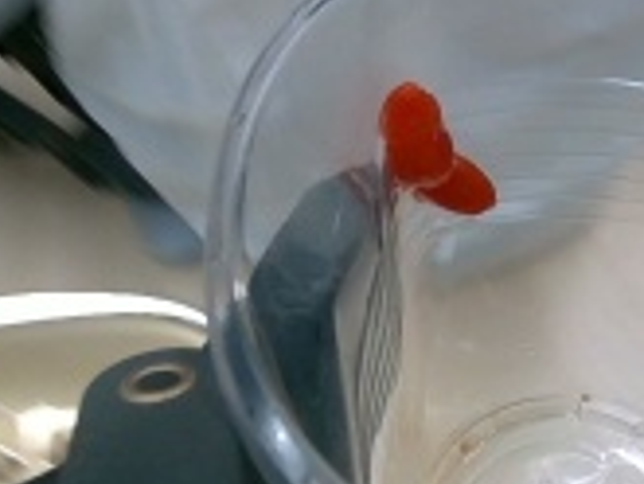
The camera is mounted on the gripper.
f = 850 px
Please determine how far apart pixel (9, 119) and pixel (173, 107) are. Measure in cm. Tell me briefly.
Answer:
~9.2 cm
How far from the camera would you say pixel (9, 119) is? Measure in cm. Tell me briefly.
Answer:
Maybe 32.4 cm.
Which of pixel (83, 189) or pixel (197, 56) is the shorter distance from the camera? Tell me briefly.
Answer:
Going with pixel (197, 56).
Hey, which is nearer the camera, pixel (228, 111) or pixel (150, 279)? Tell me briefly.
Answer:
Pixel (228, 111), it seems.
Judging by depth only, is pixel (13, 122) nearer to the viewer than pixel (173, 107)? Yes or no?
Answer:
no
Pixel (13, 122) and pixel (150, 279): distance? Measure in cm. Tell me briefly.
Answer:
Around 7.8 cm.
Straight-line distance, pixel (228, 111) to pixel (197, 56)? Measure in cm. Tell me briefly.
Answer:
That's roughly 1.7 cm.
